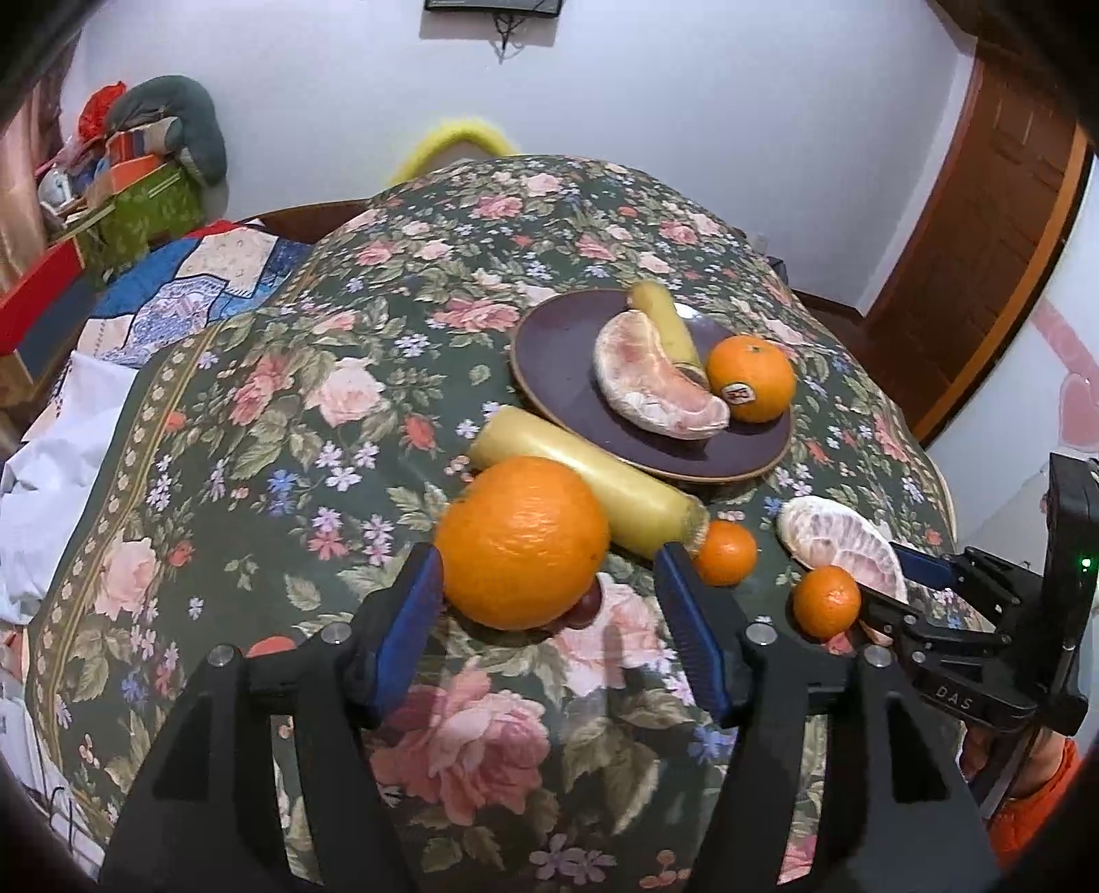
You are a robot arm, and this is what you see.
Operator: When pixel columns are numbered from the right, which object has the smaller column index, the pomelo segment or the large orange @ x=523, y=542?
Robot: the pomelo segment
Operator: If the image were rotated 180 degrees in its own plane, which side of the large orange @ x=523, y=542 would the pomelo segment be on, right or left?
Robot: left
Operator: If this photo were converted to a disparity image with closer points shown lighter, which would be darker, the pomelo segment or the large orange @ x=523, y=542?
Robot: the pomelo segment
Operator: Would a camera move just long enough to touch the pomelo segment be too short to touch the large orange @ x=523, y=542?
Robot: no
